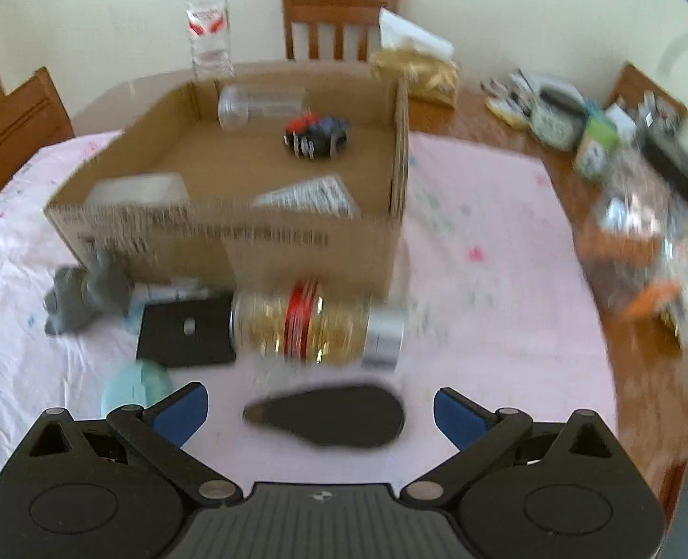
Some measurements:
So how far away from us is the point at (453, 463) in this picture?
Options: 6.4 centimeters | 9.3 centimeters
6.4 centimeters
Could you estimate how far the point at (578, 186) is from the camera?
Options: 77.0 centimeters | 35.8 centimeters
35.8 centimeters
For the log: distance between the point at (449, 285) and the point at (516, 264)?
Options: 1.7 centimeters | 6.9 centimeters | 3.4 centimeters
6.9 centimeters
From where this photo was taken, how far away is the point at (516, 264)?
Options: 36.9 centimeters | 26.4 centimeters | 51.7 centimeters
26.4 centimeters
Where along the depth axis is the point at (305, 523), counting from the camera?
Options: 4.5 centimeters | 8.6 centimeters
4.5 centimeters
